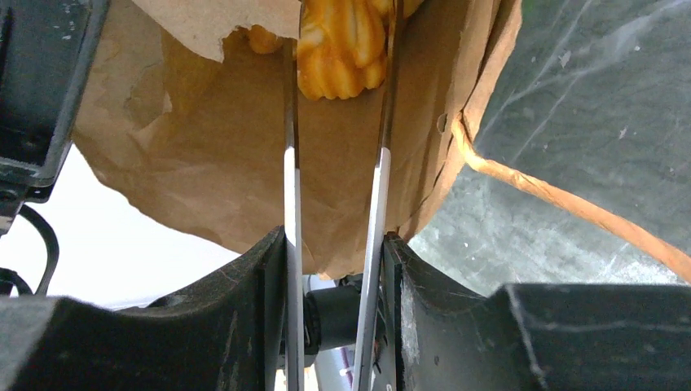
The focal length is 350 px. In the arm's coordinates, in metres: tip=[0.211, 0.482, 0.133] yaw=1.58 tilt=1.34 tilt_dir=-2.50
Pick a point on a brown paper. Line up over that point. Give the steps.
Brown paper: at (178, 132)
Going straight down, the gripper lands at: (543, 230)
Offset right in the image ≈ -0.076 m
Offset up in the image ≈ 0.054 m
Image right, in the arm's axes = (cos(yaw), sin(yaw)) = (cos(1.58), sin(1.58)) = (-0.009, 1.000)
Image up, in the arm's axes = (-sin(yaw), cos(yaw)) = (-1.000, -0.009)
Move = offset right × image right + offset up × image up = -0.076 × (-0.009, 1.000) + 0.054 × (-1.000, -0.009) = (-0.053, -0.076) m
New position = tip + move = (0.211, 0.482) + (-0.053, -0.076) = (0.158, 0.406) m
Length of the move = √((-0.053)² + (-0.076)²) = 0.093 m
Lined up before moving (within 0.02 m)? 0.093 ≥ 0.02, so no
